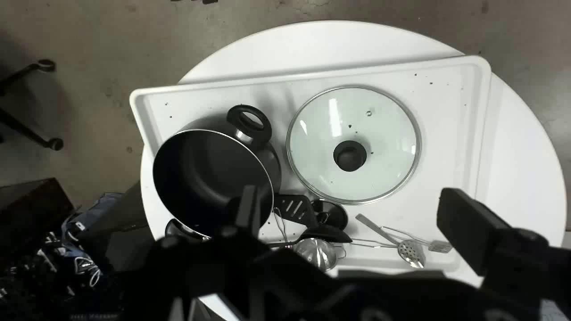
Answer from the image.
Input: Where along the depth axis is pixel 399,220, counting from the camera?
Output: 68.5cm
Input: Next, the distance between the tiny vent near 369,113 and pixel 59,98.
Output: 159.6cm
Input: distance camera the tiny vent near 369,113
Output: 59.1cm
